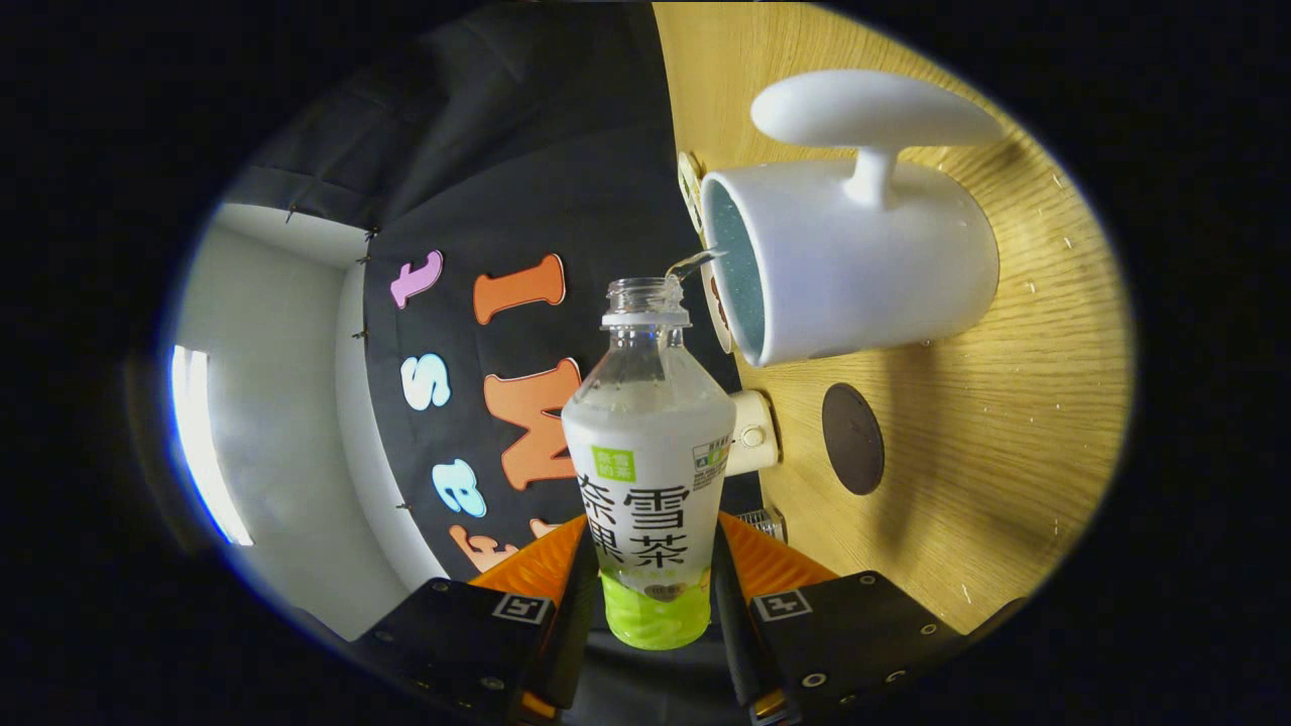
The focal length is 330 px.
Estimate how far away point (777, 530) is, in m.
0.435
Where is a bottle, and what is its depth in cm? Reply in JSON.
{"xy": [649, 474], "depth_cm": 9.1}
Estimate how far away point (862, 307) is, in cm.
7.9
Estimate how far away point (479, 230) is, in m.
0.805
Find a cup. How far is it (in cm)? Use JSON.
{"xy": [856, 262], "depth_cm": 7.2}
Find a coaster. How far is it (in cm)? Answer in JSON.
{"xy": [853, 439], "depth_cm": 20.5}
